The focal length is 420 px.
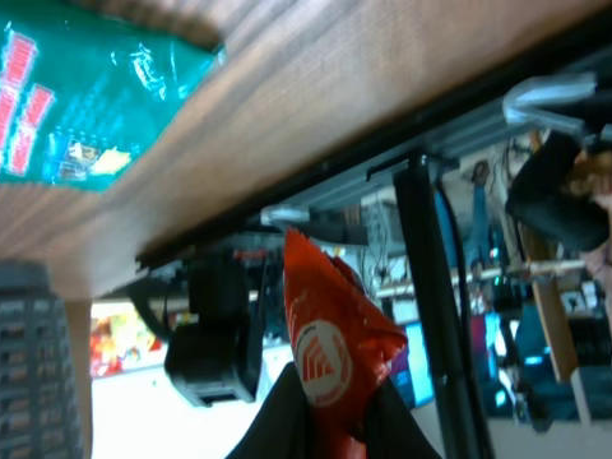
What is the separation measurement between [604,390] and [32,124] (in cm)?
385.4

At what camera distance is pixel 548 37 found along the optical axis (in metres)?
0.182

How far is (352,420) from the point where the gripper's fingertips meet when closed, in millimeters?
22

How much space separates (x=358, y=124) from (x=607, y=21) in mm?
130

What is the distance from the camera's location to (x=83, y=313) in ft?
2.708

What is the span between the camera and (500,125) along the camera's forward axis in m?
0.230

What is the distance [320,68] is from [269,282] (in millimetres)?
274

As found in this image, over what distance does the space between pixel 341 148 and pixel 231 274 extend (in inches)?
7.34

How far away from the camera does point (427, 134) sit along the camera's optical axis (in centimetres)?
23.6

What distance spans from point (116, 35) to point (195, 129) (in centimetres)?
9.1

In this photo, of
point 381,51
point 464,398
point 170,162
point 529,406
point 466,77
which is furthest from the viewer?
point 529,406

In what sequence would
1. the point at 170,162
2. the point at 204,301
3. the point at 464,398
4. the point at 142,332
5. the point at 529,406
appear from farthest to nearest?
the point at 142,332, the point at 529,406, the point at 204,301, the point at 170,162, the point at 464,398

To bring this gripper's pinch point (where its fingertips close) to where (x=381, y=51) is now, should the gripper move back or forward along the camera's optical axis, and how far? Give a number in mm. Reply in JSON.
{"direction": "forward", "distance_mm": 88}

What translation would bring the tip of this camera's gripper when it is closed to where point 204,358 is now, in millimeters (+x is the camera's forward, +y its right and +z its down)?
(289, -98, 83)

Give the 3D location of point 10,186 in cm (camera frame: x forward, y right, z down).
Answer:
(27.9, -18.9, -2.8)

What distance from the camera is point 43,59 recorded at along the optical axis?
0.142 m

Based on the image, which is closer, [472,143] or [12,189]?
[472,143]

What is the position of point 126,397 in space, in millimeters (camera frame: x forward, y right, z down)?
(2142, -894, 844)

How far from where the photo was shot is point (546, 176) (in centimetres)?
107.4

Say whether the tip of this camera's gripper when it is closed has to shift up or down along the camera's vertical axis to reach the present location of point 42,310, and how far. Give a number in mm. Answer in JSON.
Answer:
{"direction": "down", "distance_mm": 55}

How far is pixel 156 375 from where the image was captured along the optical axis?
7.376 feet

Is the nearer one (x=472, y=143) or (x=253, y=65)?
(x=253, y=65)

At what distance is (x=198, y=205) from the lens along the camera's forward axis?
36.5 centimetres

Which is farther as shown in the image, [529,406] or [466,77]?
[529,406]

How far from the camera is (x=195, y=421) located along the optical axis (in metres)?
2.276

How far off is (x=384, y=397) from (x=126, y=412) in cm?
240.3

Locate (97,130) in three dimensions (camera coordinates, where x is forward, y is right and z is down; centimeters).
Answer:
(19.0, -9.2, -4.4)
